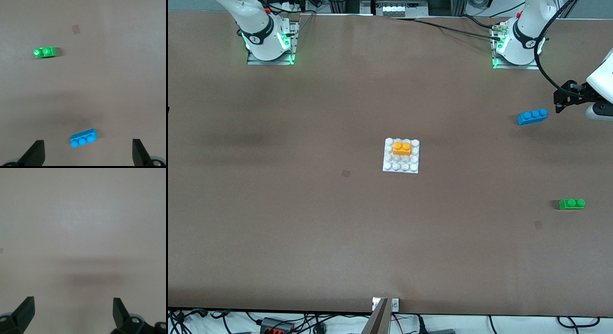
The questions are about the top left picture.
Relative to the gripper, the blue brick @ (83, 137) is on the left.
Along the tool axis, the blue brick @ (83, 137) sits beyond the tool tip by 376 mm.
